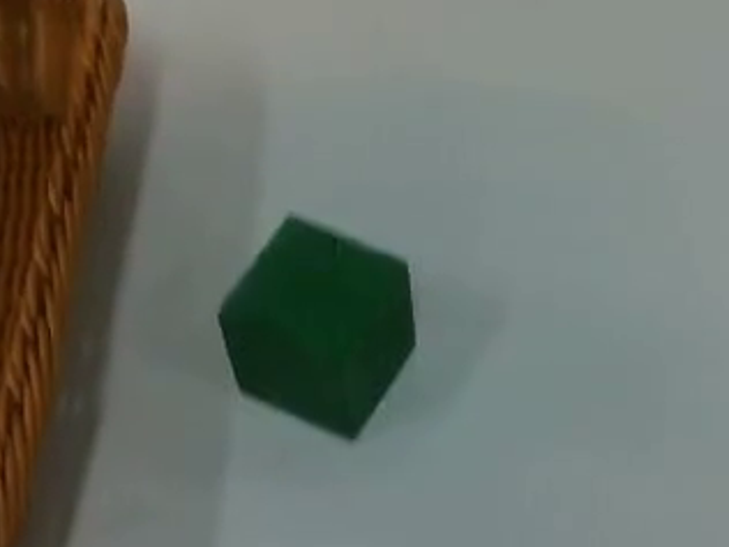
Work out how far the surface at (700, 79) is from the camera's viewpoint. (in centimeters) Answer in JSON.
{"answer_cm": 60.1}
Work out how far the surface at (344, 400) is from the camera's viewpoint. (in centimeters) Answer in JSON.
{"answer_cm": 48.3}
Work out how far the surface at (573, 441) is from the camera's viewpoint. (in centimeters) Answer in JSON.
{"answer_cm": 49.3}
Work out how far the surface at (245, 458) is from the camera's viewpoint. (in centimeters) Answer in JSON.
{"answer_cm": 50.2}
